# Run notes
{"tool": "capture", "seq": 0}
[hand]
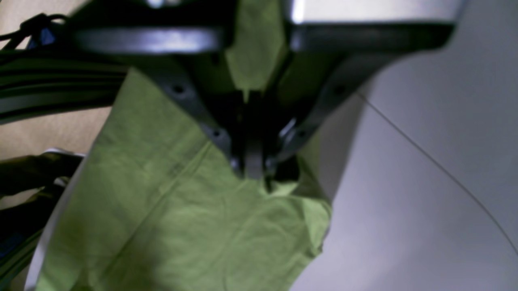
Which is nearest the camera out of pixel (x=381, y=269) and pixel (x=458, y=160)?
Pixel (x=458, y=160).
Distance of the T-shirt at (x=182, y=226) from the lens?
Approximately 238 mm.
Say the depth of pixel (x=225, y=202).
Approximately 227 mm.
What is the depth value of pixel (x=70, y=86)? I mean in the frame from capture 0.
Approximately 276 mm.
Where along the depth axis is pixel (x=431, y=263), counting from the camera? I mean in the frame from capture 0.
Approximately 222 mm.
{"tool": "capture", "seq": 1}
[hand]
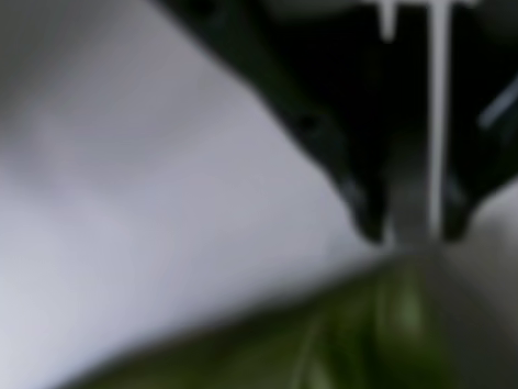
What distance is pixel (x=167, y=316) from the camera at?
Approximately 236 mm.
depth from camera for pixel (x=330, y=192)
Approximately 213 mm.
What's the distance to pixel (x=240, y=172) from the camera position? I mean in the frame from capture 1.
Approximately 217 mm.
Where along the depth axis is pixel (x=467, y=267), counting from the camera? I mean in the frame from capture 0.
Approximately 219 mm.
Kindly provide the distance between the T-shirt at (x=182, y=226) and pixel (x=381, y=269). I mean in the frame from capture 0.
Approximately 219 mm.
